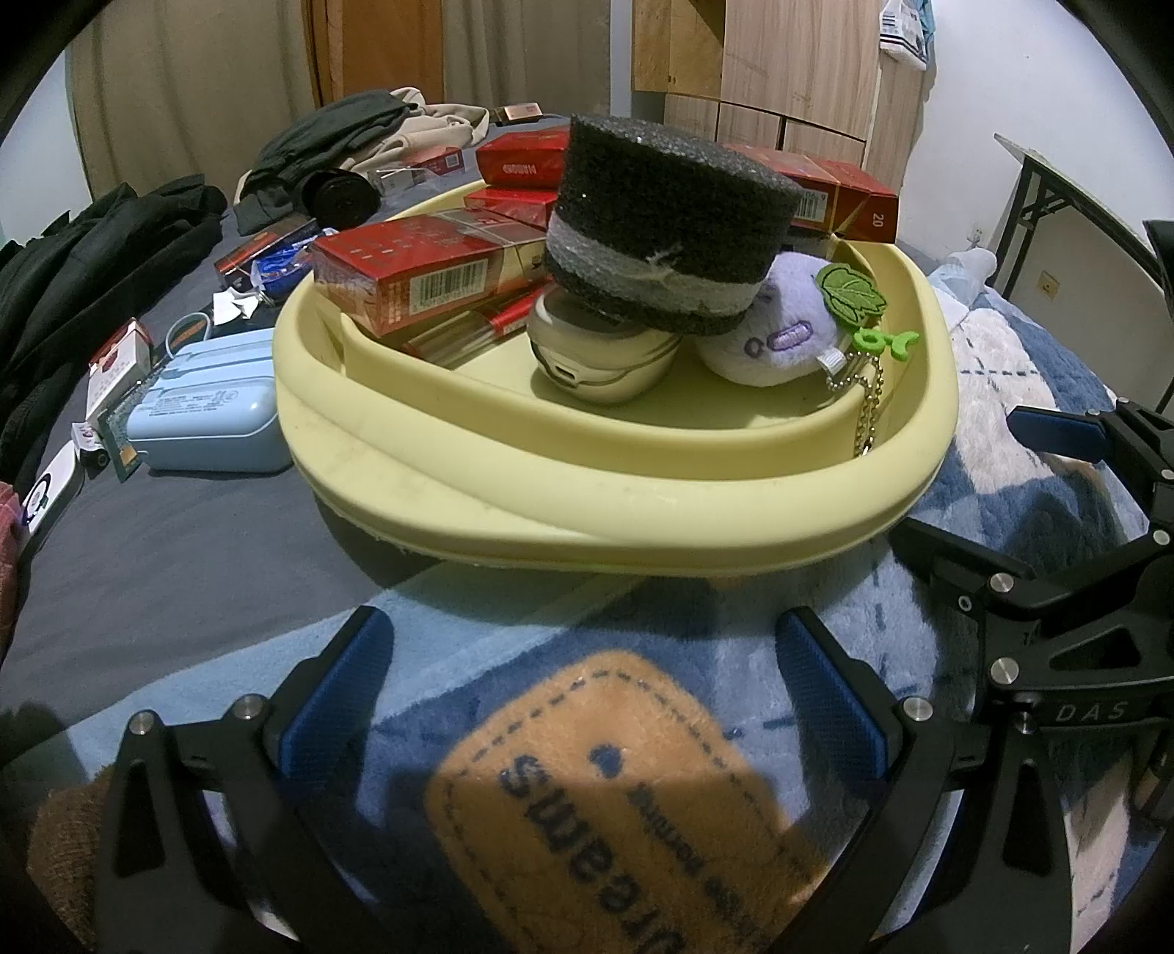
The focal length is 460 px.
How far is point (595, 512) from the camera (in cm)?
7.8
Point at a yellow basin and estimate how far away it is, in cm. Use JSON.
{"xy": [514, 507], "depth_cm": 8.1}
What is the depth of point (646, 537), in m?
0.076
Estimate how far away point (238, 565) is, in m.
0.115
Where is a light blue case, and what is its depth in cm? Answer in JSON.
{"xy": [210, 430], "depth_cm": 12.5}
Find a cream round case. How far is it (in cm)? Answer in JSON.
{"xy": [599, 357], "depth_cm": 11.7}
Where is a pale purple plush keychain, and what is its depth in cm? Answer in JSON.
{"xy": [778, 342], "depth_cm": 12.1}
